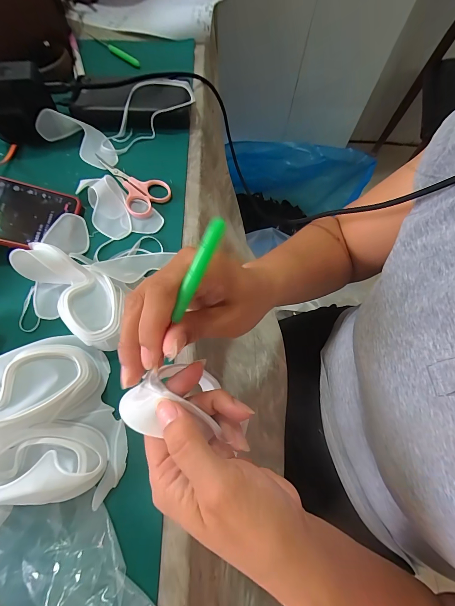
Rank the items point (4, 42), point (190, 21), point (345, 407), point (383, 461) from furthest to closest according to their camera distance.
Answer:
point (190, 21), point (4, 42), point (345, 407), point (383, 461)

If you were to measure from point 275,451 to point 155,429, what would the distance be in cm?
24.0

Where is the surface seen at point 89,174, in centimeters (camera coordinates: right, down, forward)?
(-17.5, -16.3, 36.5)

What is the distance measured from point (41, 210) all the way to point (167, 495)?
0.32 m

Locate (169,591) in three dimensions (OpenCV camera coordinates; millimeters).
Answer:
(-47, 234, 226)

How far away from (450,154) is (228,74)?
0.75 metres

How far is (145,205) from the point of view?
0.35 m

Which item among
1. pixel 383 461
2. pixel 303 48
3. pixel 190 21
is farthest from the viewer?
pixel 303 48

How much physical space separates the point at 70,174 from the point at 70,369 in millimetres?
259

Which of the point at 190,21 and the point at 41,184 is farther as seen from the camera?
the point at 190,21

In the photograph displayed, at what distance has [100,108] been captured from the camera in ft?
1.22

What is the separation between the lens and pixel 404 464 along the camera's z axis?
0.663ft

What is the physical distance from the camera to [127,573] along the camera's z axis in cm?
21.0

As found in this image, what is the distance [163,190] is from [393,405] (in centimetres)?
33.4

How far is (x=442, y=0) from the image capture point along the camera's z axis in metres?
0.93

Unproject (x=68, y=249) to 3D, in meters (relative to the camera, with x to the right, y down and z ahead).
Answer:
(-0.176, -0.059, 0.316)

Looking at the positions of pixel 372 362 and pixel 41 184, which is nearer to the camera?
pixel 372 362

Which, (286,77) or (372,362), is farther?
(286,77)

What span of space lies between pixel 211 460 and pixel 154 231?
0.27 metres

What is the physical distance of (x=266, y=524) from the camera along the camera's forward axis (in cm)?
14.0

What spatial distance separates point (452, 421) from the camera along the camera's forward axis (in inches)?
7.16

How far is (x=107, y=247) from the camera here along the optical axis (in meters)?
0.33

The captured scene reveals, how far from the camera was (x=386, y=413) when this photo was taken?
22.2 cm
